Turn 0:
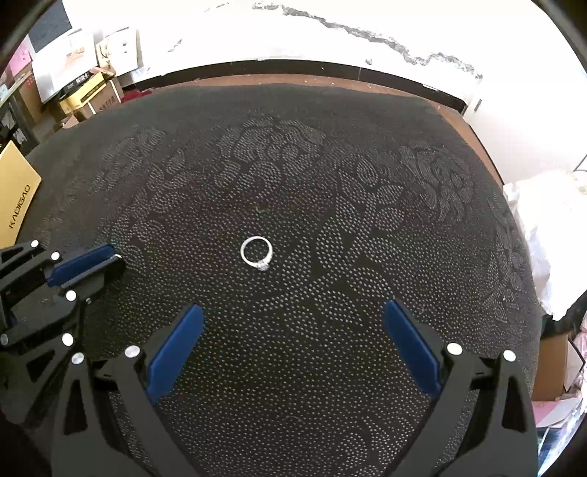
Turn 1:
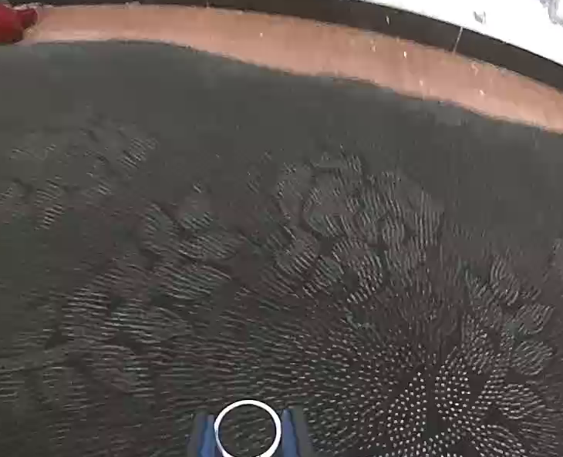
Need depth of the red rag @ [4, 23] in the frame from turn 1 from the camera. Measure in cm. 121.1 centimetres
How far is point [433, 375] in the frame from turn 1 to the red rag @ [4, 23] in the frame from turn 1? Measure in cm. 156.1 centimetres
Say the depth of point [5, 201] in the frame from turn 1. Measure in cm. 23.0 centimetres
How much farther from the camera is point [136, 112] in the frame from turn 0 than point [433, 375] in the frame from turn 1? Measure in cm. 2.8 centimetres
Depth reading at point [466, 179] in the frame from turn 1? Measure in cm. 27.8 centimetres
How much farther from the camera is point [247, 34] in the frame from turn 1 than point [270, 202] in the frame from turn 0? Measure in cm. 115.2 centimetres
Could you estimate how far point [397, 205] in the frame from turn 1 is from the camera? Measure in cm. 25.4 centimetres
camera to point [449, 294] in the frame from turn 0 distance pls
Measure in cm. 12.6 centimetres
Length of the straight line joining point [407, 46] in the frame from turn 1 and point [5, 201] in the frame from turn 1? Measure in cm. 137.0 centimetres
